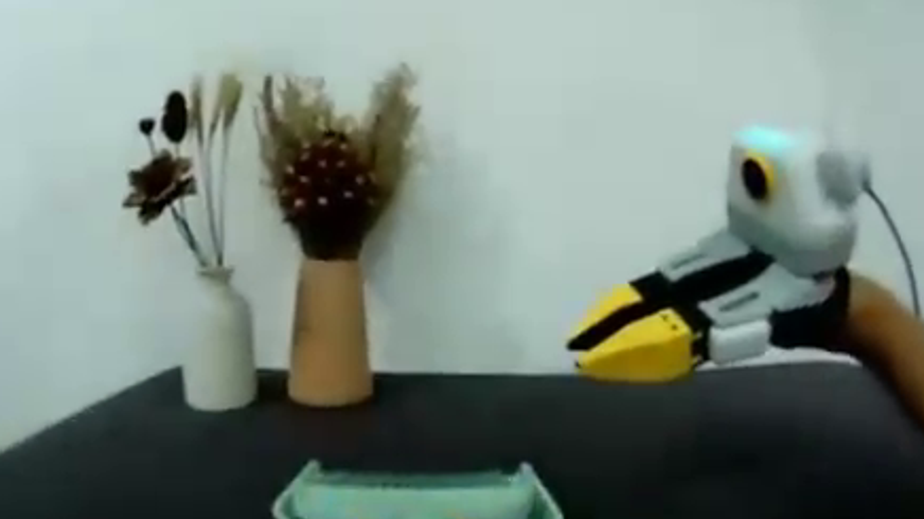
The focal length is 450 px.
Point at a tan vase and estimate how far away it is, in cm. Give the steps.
Pixel: (329, 335)
Edges: (293, 331), (367, 331)
Size in pixels = 367 - 293 = 74 px
Physical size ~ 7.2 cm
Depth = focal length * physical size / size in pixels = 450 * 7.2 / 74 = 43.8 cm
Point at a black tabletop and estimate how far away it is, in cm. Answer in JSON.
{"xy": [732, 509], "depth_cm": 20.2}
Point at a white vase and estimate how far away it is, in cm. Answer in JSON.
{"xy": [219, 350], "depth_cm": 38.9}
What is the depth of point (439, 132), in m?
0.527
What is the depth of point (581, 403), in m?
0.438
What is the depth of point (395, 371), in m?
0.570
